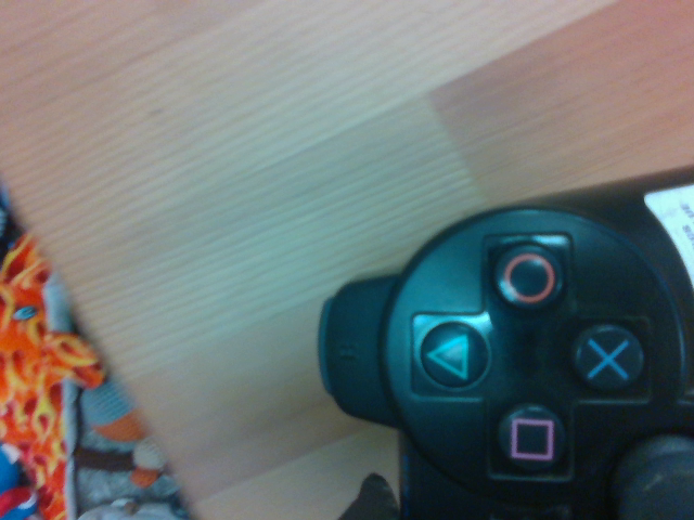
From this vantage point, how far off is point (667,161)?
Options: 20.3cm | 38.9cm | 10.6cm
20.3cm
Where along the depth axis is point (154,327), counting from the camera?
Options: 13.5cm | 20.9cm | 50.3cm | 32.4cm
20.9cm
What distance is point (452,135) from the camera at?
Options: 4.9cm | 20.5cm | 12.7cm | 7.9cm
20.5cm
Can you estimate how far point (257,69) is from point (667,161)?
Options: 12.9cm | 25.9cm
12.9cm
